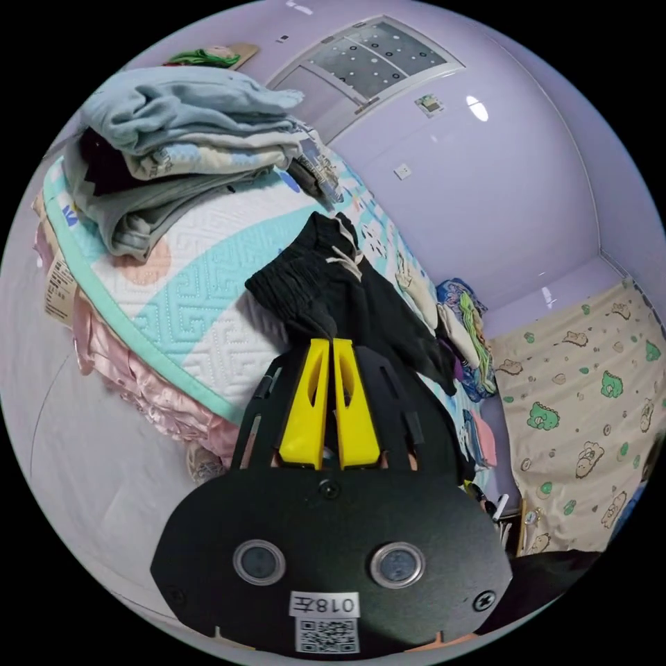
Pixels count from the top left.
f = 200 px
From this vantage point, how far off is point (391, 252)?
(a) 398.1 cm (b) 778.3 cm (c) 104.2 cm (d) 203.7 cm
c
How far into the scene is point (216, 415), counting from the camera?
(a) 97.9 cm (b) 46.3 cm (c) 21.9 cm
c
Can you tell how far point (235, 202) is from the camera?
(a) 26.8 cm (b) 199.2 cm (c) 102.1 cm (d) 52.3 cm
a
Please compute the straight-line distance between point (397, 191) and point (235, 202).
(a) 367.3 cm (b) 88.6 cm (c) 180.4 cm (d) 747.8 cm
c
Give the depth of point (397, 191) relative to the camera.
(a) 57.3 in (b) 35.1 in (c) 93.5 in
a
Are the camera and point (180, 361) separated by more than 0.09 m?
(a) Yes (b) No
a
